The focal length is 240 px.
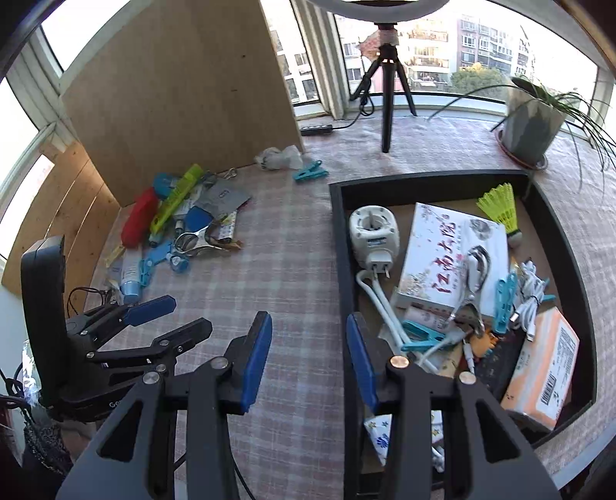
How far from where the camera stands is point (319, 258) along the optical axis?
11.70 inches

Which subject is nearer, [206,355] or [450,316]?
[450,316]

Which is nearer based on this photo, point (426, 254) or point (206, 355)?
point (426, 254)

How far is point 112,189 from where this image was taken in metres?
0.47

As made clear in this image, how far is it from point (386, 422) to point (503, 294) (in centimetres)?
16.2

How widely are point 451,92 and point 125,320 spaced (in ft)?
2.31

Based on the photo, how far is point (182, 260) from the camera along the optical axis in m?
0.34

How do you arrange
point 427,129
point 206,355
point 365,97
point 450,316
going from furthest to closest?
1. point 427,129
2. point 365,97
3. point 206,355
4. point 450,316

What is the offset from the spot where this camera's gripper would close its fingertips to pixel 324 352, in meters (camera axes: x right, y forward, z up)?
(0.016, 0.113, -0.068)

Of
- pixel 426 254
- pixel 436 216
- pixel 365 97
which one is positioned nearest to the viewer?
pixel 426 254

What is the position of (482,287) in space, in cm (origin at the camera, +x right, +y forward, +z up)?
(16.1, 17.6, -2.9)

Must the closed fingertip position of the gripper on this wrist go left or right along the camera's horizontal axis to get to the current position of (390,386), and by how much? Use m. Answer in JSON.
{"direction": "right", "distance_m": 0.027}

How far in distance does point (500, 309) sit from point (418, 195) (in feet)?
0.61

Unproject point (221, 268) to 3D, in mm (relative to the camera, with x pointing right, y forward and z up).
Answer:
(-126, 328, -18)

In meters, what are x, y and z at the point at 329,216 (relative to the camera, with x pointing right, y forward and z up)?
(0.029, 0.320, 0.055)

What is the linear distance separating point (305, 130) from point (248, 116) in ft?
0.41

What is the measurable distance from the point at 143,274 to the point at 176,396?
380 millimetres

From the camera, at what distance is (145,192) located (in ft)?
1.30

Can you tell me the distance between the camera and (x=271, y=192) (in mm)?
376

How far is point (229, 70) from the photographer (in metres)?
0.28

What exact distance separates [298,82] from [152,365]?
0.54 meters

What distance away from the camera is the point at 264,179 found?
1.300ft

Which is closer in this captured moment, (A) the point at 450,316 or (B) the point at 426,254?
(A) the point at 450,316

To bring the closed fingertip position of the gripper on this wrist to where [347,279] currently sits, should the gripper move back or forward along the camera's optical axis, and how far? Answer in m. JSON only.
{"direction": "forward", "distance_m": 0.095}

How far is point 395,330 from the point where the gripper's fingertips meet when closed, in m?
0.12

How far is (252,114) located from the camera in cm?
34.5

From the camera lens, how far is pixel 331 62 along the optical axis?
33.0 cm
